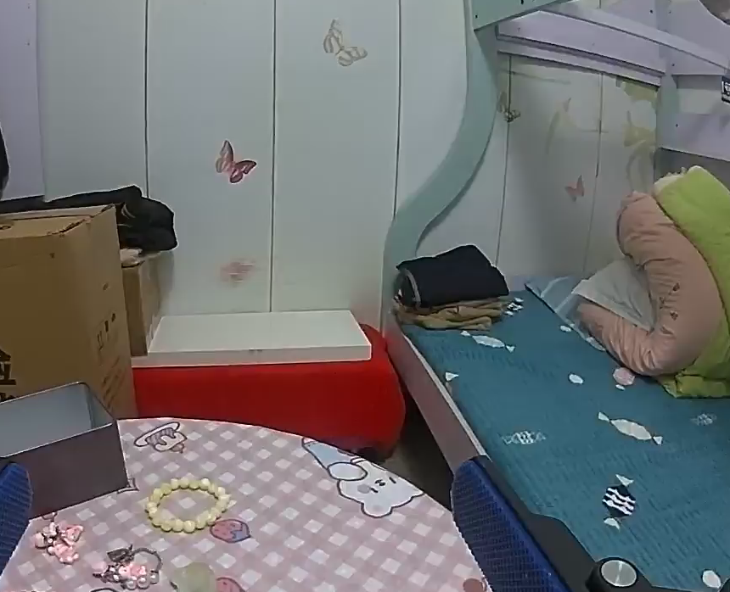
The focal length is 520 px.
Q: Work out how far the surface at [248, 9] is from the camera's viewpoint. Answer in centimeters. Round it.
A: 145 centimeters
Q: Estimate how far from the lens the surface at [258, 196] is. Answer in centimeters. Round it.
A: 164 centimeters
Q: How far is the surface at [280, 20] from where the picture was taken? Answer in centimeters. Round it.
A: 148 centimeters
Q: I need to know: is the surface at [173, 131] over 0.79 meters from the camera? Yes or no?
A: yes
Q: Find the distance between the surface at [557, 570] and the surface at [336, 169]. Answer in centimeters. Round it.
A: 166 centimeters
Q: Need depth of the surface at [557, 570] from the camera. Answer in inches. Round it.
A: 3 inches
